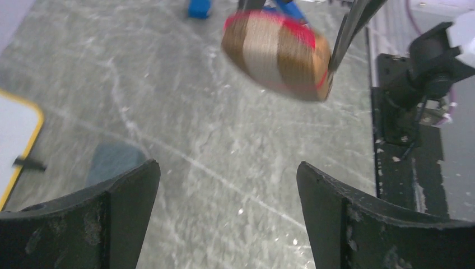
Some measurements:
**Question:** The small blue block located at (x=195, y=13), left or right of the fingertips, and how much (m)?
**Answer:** From here, 0.085 m to the left.

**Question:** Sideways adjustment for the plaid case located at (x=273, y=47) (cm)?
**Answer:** Something like 2.3 cm to the right.

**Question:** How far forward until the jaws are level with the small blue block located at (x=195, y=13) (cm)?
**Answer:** Around 42.9 cm to go.

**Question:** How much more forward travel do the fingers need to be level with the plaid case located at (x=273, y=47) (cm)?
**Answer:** Still 2.5 cm.

